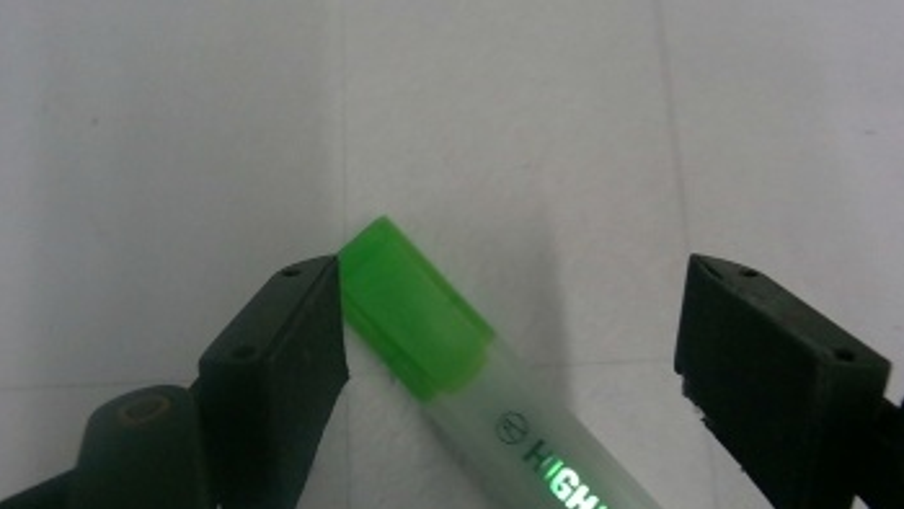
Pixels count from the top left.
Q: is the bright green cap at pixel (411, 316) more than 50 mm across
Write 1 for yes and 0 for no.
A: 0
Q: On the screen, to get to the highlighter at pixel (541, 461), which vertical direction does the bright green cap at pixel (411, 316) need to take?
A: down
